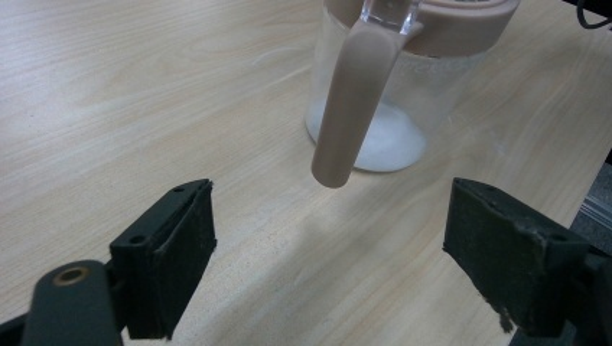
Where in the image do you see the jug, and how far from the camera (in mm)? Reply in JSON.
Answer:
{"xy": [433, 87], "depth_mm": 137}

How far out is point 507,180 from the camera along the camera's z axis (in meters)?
0.191

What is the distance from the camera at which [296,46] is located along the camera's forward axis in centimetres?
25.6

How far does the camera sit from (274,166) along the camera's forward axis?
0.578 feet

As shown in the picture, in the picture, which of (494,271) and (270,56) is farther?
(270,56)

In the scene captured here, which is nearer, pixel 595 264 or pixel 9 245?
pixel 595 264

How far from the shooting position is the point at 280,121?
0.199 m

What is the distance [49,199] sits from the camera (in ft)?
0.481

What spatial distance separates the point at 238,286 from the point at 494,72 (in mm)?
270

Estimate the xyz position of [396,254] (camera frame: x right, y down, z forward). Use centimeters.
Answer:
(4.3, 3.9, 15.1)

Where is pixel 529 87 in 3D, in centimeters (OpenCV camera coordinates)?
(18.6, -7.2, 26.0)

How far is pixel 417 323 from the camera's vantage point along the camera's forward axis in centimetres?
13.2

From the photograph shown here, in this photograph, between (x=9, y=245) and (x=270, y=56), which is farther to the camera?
(x=270, y=56)

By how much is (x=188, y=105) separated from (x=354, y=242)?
13.2 centimetres

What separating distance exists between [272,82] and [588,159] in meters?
0.223

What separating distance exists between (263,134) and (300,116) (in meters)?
0.030

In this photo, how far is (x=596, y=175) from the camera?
204 millimetres

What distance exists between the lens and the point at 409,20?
0.103 metres
